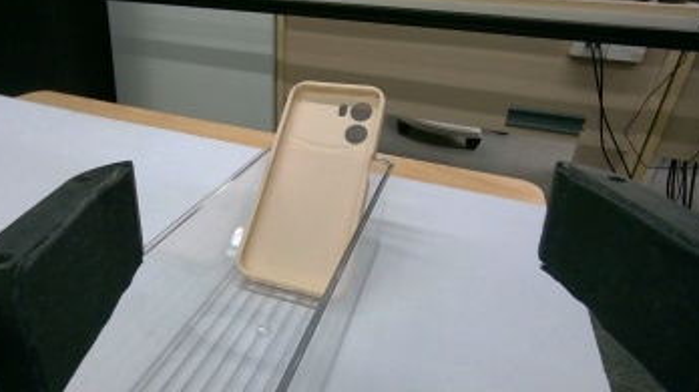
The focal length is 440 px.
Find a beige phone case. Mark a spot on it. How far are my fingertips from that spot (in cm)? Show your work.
Where the fingertips would meet: at (334, 175), depth ≈ 11.2 cm
Beige phone case: at (312, 185), depth ≈ 32.8 cm
Forward = object depth − fingertip depth = 32.8 − 11.2 = 21.6 cm
Right of the fingertips ≈ 0.0 cm
Down from the fingertips ≈ 2.0 cm
Straight-line distance = √(forward² + right² + down²) = √(21.6² + 0.0² + 2.0²) = 21.7 cm
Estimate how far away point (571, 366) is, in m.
0.249
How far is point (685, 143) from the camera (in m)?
1.226
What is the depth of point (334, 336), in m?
0.253
